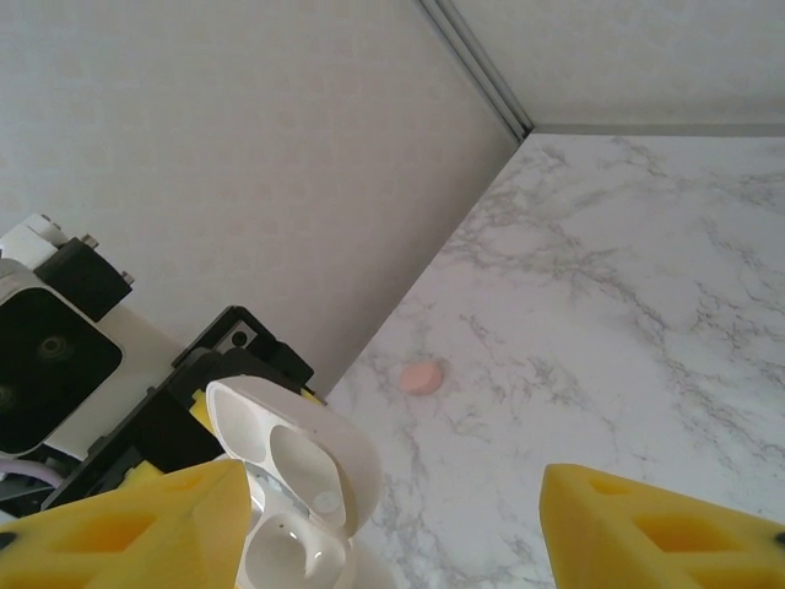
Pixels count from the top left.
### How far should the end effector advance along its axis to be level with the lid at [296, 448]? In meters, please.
0.018

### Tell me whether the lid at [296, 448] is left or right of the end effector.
left

